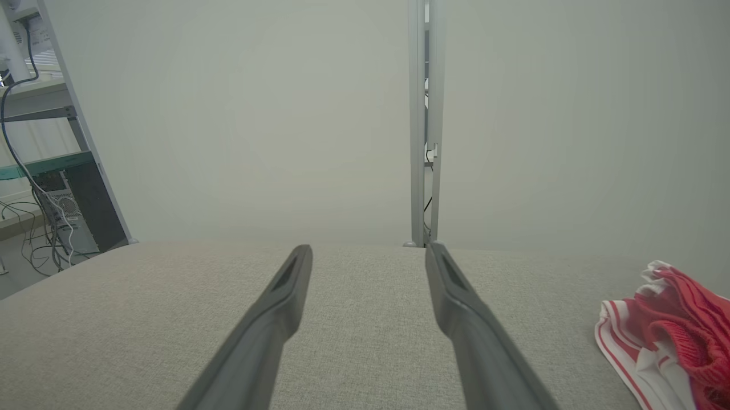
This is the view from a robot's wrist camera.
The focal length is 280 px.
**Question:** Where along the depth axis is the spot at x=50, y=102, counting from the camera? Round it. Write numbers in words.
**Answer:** Eighty-four centimetres.

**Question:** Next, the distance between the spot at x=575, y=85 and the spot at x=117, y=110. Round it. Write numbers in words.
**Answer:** One hundred sixteen centimetres.

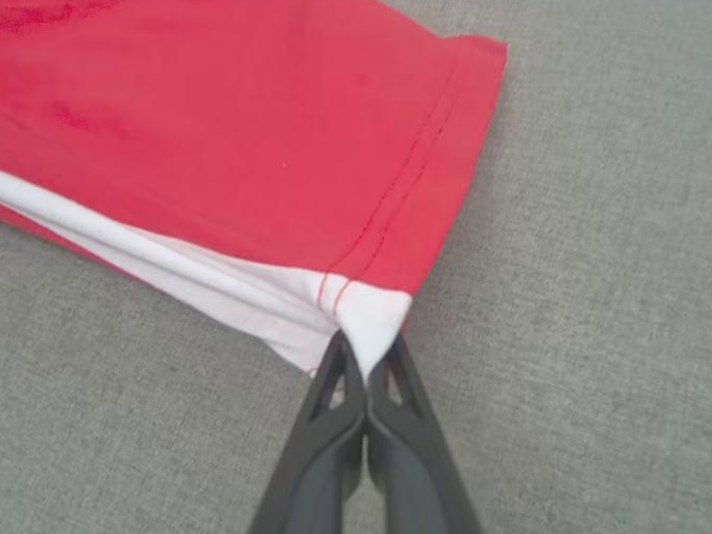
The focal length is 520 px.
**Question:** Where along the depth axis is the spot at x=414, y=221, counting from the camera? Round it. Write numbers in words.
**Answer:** Sixteen centimetres.

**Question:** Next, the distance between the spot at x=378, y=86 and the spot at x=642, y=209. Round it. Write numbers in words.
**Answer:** Ten centimetres.

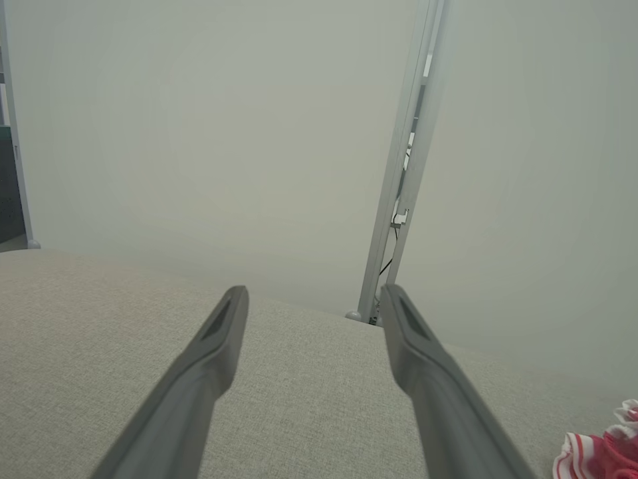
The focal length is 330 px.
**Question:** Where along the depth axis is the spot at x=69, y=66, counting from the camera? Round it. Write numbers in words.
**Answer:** Seventy-three centimetres.

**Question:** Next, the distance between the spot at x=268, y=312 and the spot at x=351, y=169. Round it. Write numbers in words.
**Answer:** Thirty-seven centimetres.

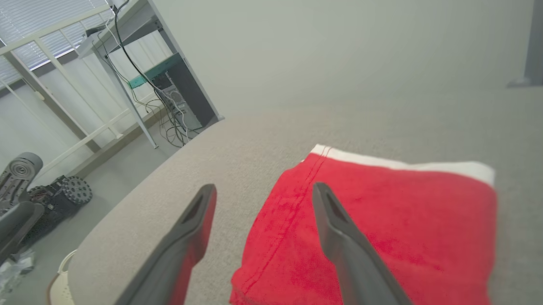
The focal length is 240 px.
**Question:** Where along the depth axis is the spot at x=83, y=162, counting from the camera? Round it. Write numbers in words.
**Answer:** One hundred ninety-four centimetres.

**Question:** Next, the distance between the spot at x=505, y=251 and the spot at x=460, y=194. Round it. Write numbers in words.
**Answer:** Five centimetres.

